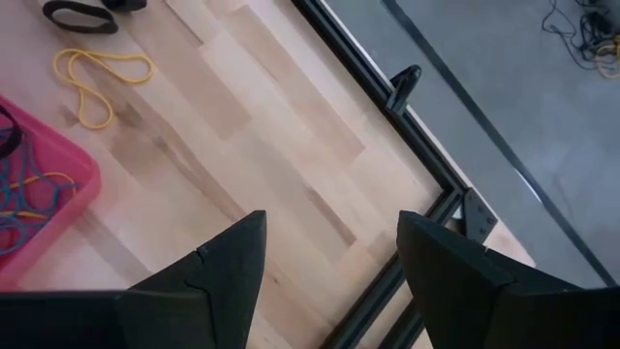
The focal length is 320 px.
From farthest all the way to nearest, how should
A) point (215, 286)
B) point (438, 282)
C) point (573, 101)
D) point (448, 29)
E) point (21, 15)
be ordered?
point (573, 101) → point (448, 29) → point (21, 15) → point (438, 282) → point (215, 286)

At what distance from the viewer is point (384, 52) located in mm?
1552

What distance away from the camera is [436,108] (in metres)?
1.599

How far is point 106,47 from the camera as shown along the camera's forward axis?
1.013 ft

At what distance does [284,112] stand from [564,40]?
8.460 ft

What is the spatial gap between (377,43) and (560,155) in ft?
4.320

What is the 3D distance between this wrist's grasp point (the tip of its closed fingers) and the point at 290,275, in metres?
0.243

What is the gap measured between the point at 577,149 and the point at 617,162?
14.77 inches

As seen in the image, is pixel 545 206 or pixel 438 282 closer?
pixel 438 282

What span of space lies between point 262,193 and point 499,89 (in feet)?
6.263

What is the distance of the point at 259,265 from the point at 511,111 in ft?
6.886

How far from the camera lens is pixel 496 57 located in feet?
5.988

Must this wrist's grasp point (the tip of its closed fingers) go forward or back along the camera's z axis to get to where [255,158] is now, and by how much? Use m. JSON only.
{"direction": "forward", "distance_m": 0.233}

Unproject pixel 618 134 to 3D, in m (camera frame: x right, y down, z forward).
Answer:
(2.080, -0.265, 2.090)

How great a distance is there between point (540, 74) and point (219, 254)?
2.446 metres

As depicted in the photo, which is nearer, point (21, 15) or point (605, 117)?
point (21, 15)

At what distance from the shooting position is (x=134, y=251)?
288 mm

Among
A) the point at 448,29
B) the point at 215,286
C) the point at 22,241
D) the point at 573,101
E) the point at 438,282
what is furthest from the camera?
the point at 573,101

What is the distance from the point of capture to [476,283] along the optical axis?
66mm

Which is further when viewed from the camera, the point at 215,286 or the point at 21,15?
the point at 21,15

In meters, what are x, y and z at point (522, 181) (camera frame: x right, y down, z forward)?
(1.176, 0.043, 1.711)

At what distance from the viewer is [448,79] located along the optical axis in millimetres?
1666

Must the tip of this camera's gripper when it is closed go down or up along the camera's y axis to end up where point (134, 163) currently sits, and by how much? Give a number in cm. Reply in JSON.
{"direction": "up", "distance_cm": 2.9}

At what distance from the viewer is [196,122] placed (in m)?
0.327

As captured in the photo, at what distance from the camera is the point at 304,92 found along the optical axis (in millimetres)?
377

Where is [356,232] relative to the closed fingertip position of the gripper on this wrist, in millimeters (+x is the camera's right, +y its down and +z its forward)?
(45, 50, 260)

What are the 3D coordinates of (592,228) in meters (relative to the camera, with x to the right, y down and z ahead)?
(1.676, 0.321, 1.836)
